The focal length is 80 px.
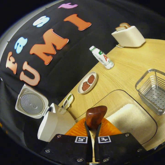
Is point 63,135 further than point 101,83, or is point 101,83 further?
point 101,83

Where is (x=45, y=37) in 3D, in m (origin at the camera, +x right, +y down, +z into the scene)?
(-0.389, -0.502, 0.525)

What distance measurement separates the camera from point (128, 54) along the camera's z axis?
38.6cm

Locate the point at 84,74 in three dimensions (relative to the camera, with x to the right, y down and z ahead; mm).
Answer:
(15, -95, 803)

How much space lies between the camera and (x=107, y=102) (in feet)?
0.993

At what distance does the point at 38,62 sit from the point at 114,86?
75.4 centimetres

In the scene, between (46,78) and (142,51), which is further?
(46,78)

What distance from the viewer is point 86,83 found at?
56.8cm

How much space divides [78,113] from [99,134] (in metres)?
0.370

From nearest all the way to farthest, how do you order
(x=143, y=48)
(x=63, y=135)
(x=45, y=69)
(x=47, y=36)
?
(x=63, y=135) < (x=143, y=48) < (x=47, y=36) < (x=45, y=69)

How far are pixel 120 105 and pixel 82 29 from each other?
2.467 ft

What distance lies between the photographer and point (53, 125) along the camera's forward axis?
0.716ft

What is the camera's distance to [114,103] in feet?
0.877

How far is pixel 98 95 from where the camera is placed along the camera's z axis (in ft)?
1.274

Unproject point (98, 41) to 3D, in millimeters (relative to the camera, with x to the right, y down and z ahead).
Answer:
(147, -457, 611)

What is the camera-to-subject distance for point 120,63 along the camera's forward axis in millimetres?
404

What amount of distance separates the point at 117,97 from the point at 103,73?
0.260 m

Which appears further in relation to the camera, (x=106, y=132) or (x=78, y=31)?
(x=78, y=31)

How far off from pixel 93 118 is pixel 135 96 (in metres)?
0.205

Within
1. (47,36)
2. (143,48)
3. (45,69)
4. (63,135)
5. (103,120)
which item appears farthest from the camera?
(45,69)

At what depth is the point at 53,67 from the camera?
0.717 metres

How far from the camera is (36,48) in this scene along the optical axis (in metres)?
0.573

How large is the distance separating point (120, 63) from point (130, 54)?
10.7 centimetres
